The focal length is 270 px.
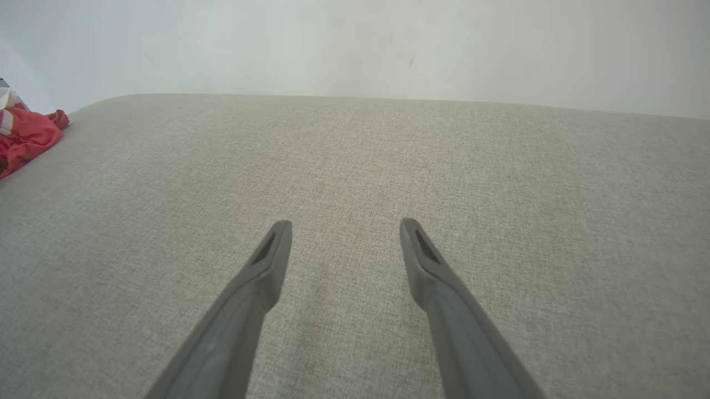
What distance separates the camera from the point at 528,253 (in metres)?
0.144

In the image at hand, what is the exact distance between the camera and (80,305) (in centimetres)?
15.1

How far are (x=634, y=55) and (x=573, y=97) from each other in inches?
3.14

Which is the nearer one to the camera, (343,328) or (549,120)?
(343,328)

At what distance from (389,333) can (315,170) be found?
0.136 metres

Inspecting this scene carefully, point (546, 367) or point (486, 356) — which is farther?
point (546, 367)

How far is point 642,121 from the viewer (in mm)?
239

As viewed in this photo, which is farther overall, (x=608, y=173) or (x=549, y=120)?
(x=549, y=120)

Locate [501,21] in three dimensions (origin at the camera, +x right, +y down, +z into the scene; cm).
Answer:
(20.1, -27.5, 35.8)

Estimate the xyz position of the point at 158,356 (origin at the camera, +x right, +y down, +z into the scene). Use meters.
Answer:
(-0.096, 0.067, 0.128)

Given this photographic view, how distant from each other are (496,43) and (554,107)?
17.7 centimetres

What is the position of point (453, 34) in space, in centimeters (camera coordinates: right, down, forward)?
(14.4, -27.4, 38.7)

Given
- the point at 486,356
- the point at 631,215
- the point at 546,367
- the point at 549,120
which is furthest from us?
the point at 549,120

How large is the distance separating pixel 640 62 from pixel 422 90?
292mm

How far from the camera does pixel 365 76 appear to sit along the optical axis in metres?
0.468

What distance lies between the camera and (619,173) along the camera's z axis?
18.3 cm

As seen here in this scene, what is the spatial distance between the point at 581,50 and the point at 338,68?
362mm

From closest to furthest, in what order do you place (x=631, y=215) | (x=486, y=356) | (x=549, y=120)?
(x=486, y=356), (x=631, y=215), (x=549, y=120)

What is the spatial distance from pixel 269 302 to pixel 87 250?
0.589 feet

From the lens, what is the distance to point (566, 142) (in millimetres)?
216

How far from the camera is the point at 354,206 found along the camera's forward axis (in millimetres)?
180

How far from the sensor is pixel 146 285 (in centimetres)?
15.4

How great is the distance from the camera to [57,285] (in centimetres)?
16.2
